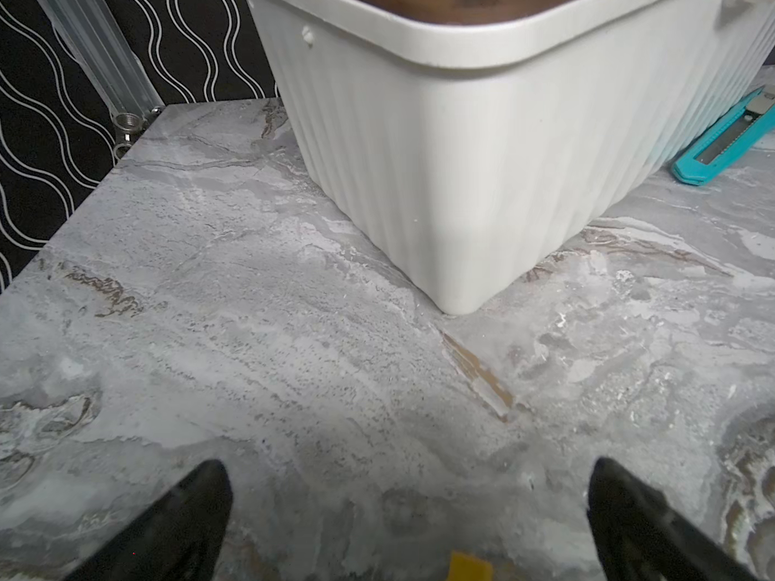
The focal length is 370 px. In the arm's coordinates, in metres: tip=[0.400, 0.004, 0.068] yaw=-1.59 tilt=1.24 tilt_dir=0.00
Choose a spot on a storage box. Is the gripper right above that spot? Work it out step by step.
Storage box: pixel (476, 135)
Where the gripper would land: (420, 537)
Error right in the picture: about 0.022 m
Error up in the picture: about 0.078 m
Picture right, in the arm's axes = (cos(yaw), sin(yaw)) = (cos(-1.59), sin(-1.59)) = (-0.019, -1.000)
Picture up, in the arm's axes = (-sin(yaw), cos(yaw)) = (1.000, -0.019)
Move = error right * picture right + error up * picture up = 0.022 * (-0.019, -1.000) + 0.078 * (1.000, -0.019) = (0.078, -0.023) m
Goal = tip + move = (0.400, 0.004) + (0.078, -0.023) = (0.478, -0.019) m
Distance to move = sqrt(0.078^2 + (-0.023)^2) = 0.081 m
Lined up (within 0.02 m)? 0.081 >= 0.02, so no
